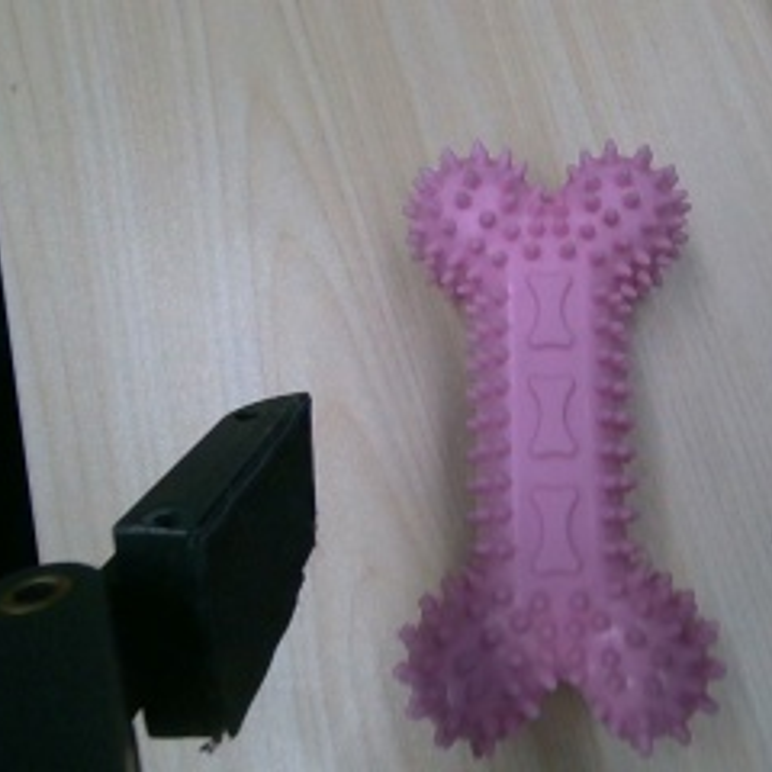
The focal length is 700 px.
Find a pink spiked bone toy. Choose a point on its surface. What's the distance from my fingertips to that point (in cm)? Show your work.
Where the fingertips would meet: at (533, 426), depth ≈ 11.2 cm
Pink spiked bone toy: at (558, 612), depth ≈ 12.1 cm
Forward = object depth - fingertip depth = 12.1 - 11.2 = 0.9 cm
Right of the fingertips ≈ 0.5 cm
Down from the fingertips ≈ 3.3 cm
Straight-line distance = sqrt(forward^2 + right^2 + down^2) = sqrt(0.9^2 + 0.5^2 + 3.3^2) = 3.5 cm
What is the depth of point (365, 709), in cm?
14.4
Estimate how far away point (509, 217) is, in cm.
14.1
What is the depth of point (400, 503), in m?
0.153
